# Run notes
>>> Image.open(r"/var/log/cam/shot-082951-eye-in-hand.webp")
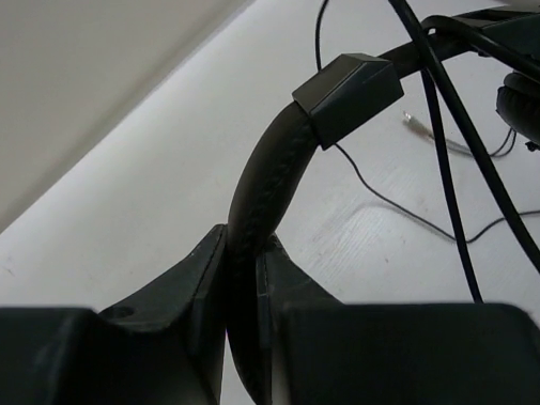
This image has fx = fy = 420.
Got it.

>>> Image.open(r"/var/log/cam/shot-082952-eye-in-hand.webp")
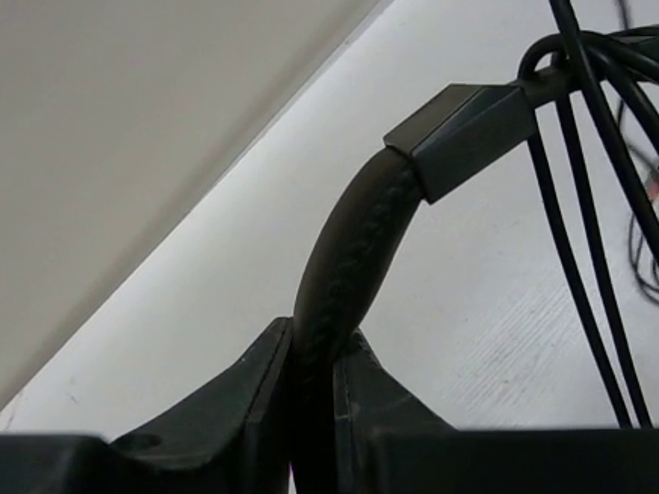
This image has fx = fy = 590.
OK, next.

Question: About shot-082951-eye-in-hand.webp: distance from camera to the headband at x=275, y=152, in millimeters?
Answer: 113 mm

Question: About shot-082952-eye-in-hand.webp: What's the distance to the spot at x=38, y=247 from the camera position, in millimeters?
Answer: 599 mm

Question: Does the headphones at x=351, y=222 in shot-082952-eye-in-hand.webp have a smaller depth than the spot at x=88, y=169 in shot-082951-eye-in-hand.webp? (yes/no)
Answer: Yes

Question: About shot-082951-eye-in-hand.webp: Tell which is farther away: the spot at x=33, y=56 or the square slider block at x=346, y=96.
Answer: The spot at x=33, y=56

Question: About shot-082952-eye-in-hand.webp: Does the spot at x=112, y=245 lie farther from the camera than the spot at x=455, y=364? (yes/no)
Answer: Yes

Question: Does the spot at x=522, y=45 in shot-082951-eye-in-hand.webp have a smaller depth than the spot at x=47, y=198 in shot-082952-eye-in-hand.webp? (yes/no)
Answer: Yes

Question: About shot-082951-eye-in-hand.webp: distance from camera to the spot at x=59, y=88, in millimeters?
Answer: 581 mm

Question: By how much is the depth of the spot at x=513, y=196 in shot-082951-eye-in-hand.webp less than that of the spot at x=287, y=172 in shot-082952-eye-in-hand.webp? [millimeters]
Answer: 135 mm

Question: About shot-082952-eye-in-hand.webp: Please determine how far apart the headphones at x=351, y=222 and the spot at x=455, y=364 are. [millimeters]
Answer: 422 mm

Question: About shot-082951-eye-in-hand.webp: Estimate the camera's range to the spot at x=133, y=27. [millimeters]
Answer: 612 mm

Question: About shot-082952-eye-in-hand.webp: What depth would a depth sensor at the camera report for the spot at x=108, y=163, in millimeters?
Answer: 604 mm

